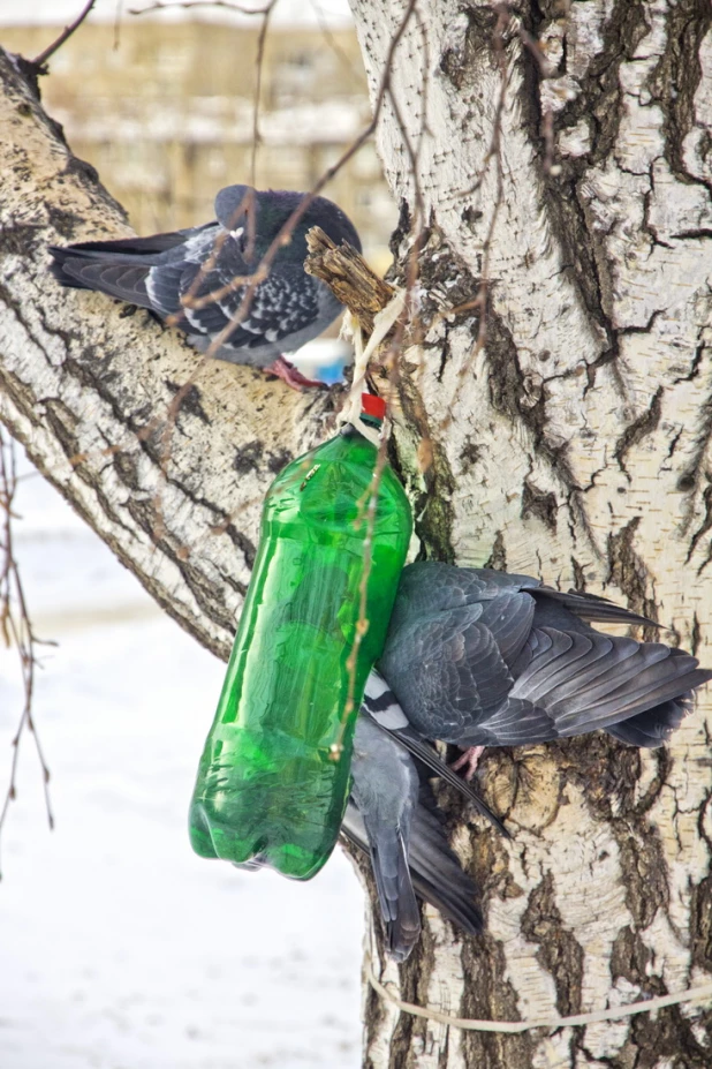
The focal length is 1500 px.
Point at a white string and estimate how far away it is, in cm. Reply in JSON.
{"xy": [364, 359], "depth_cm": 102.6}
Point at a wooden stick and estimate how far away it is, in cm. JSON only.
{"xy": [347, 277], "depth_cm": 103.0}
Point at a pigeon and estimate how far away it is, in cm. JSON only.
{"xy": [520, 665], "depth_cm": 102.2}
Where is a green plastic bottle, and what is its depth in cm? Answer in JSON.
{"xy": [301, 657], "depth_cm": 103.8}
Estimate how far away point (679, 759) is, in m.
1.110
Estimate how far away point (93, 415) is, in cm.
125.1
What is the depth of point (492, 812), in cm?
110.7
